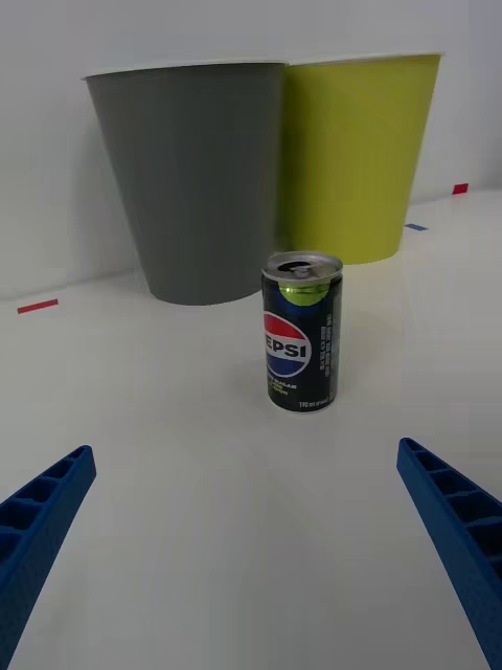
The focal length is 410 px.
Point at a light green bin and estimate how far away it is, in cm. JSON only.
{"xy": [355, 157], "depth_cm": 47.2}
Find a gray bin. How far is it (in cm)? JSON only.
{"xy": [187, 178], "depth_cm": 39.2}
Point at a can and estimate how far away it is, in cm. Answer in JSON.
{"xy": [300, 331], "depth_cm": 26.0}
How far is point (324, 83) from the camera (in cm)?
43.3
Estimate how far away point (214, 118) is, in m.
0.364
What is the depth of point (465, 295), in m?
0.443
